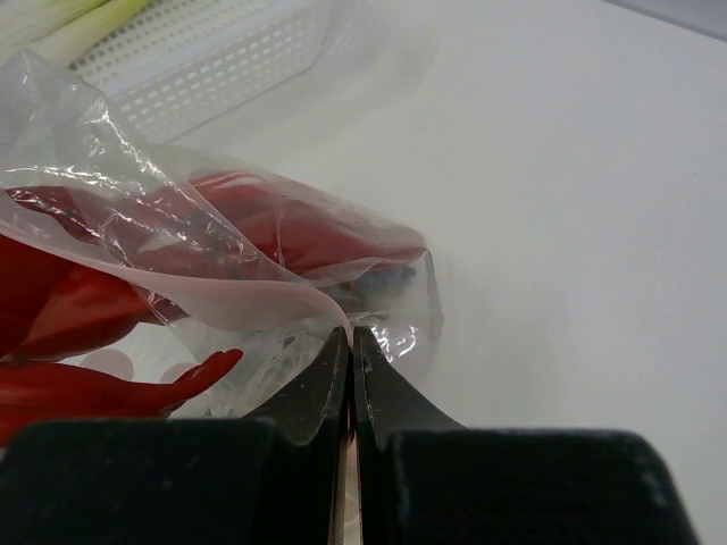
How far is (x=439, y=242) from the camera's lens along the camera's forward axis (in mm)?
354

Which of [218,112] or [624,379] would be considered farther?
[218,112]

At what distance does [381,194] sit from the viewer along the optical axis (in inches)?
14.53

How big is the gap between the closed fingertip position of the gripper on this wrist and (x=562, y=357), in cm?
23.1

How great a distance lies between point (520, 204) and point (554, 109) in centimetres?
11.1

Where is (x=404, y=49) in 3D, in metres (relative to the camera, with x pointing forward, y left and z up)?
(0.429, -0.040, 0.220)

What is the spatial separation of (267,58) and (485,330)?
0.273 m

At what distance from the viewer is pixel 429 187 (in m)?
0.372

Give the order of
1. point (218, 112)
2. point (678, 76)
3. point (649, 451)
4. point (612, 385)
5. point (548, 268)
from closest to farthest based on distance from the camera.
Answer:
point (649, 451)
point (612, 385)
point (548, 268)
point (218, 112)
point (678, 76)

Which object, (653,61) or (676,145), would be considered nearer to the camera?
(676,145)

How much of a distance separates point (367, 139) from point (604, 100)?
0.742ft

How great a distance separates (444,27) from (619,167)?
217 millimetres

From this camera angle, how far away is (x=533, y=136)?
1.288 ft

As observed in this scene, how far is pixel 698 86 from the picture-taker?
1.372 feet

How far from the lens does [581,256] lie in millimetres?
351

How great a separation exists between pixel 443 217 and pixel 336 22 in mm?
239

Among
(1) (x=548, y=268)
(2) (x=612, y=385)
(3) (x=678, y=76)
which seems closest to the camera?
(2) (x=612, y=385)

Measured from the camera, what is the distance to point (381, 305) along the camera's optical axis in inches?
13.00

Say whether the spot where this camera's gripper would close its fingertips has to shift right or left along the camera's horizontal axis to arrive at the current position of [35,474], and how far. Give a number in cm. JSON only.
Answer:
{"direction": "left", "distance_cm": 1.9}

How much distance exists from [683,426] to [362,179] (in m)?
0.298

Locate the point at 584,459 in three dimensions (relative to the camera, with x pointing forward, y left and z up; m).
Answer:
(0.033, -0.016, -0.014)

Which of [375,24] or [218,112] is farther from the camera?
[375,24]

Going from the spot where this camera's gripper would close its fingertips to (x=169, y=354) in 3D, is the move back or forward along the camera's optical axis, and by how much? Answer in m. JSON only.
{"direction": "forward", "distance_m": 0.168}

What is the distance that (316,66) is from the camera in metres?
0.418

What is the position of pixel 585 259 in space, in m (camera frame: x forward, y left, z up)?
(0.350, -0.176, 0.013)

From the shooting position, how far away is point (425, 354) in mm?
321

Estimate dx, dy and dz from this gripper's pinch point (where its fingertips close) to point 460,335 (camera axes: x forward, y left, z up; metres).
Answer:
(0.178, -0.075, -0.023)
